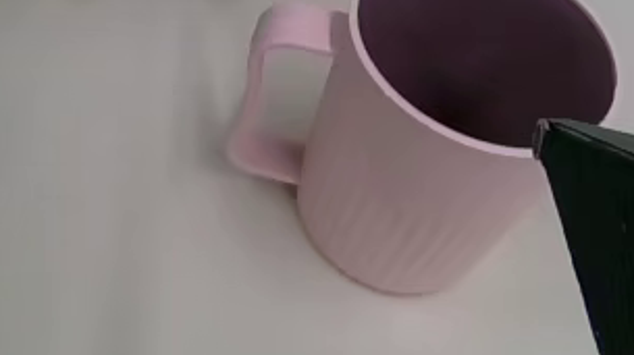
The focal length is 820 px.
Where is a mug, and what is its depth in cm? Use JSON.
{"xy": [458, 46], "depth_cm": 26.5}
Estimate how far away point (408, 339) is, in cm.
27.2
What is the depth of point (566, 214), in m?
0.097
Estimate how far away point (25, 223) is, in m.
0.284
